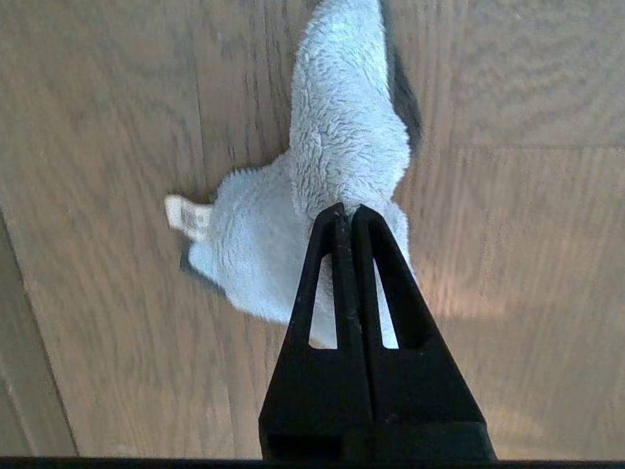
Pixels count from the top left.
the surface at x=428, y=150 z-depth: 20.7 centimetres
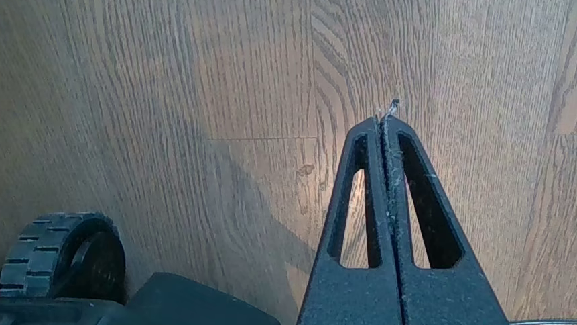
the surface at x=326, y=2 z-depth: 41.0 centimetres
